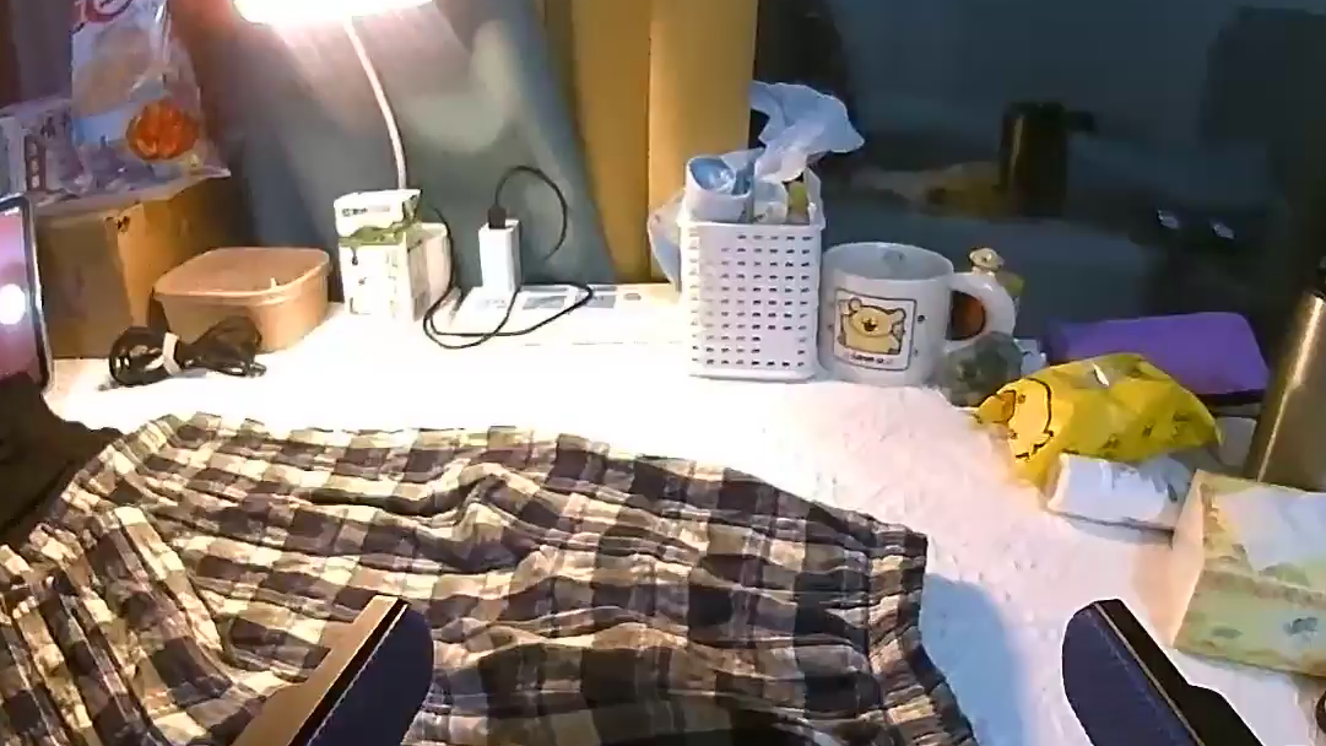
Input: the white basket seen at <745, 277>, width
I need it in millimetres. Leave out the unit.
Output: 93
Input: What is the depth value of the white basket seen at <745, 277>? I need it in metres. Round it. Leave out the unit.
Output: 0.50
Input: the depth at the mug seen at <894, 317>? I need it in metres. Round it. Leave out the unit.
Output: 0.51
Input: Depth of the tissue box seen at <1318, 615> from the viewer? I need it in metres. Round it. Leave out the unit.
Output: 0.25
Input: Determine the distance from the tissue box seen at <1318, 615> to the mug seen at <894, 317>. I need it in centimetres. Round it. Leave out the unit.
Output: 33
